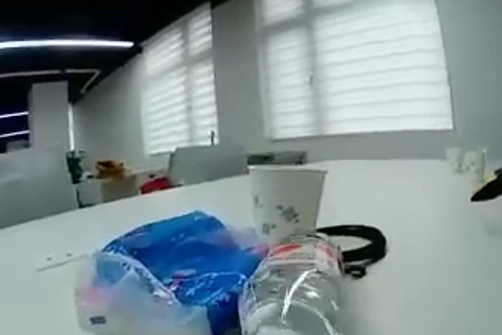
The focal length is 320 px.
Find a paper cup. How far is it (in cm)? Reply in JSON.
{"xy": [286, 192], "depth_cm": 28.4}
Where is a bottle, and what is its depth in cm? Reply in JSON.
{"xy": [300, 325], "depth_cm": 12.5}
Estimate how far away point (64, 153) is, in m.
0.95
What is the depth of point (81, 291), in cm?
16.8
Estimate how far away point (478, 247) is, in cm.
33.2
